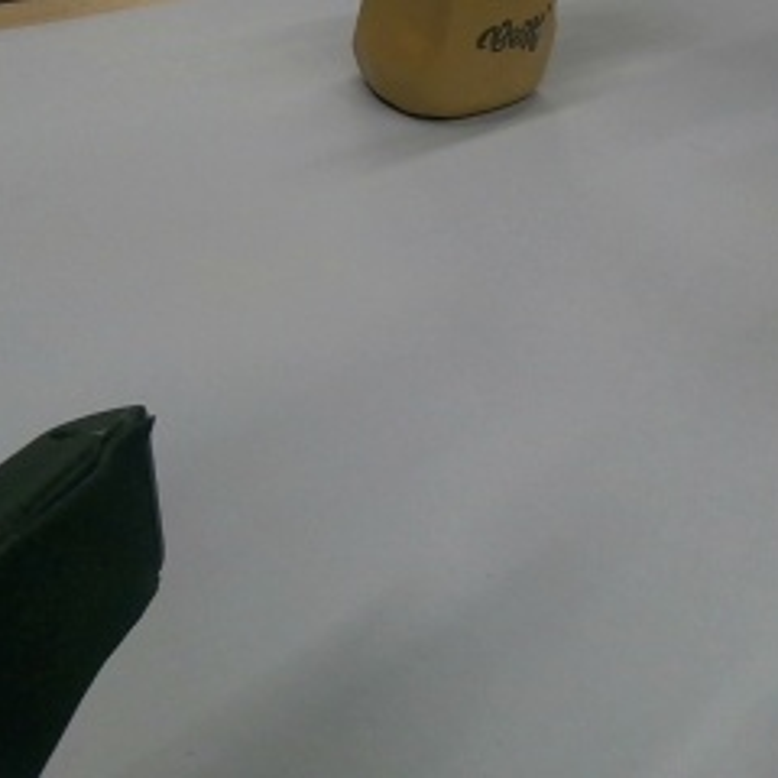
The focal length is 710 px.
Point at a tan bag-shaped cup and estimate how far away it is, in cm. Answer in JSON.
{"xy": [458, 56], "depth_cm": 27.0}
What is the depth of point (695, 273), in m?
0.233
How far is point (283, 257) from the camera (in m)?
0.222
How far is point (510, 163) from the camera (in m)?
0.273
